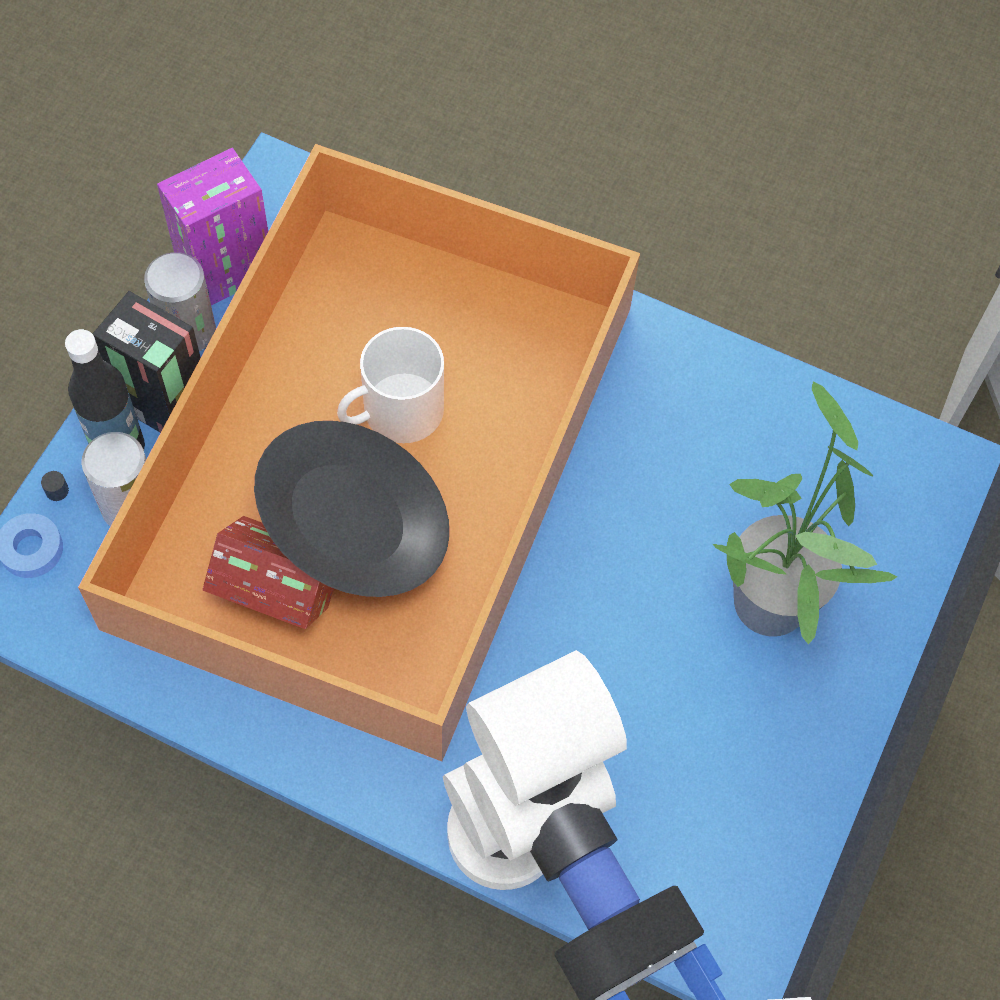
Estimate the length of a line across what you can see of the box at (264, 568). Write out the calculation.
Actual size: about 13.3 cm
Edge pixels: (213, 549), (331, 593)
Size in pixels = sqrt((331 - 213)^2 + (593 - 549)^2) = 126 px
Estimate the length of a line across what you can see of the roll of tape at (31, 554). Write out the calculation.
Actual size: about 7.4 cm
Edge pixels: (31, 513), (31, 577)
Size in pixels = 577 - 513 = 64 px
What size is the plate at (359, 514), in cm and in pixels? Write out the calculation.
Actual size: about 22.2 cm
Edge pixels: (267, 448), (436, 569)
Size in pixels = sqrt((436 - 267)^2 + (569 - 448)^2) = 208 px
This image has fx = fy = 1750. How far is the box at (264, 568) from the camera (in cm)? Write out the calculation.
Depth = focal length * actual size / size in pixels = 1750 * 13.3 / 126 = 184.7 cm
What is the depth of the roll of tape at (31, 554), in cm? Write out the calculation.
Depth = focal length * actual size / size in pixels = 1750 * 7.4 / 64 = 202.3 cm
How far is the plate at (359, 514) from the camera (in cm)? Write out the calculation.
Depth = focal length * actual size / size in pixels = 1750 * 22.2 / 208 = 186.8 cm
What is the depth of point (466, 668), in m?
1.76
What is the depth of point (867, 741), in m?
1.86
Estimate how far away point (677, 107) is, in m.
3.01
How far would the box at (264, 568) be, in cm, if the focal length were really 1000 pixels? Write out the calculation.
Depth = focal length * actual size / size in pixels = 1000 * 13.3 / 126 = 105.6 cm
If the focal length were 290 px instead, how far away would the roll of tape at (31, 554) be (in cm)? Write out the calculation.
Depth = focal length * actual size / size in pixels = 290 * 7.4 / 64 = 33.5 cm
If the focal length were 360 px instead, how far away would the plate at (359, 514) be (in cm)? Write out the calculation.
Depth = focal length * actual size / size in pixels = 360 * 22.2 / 208 = 38.4 cm
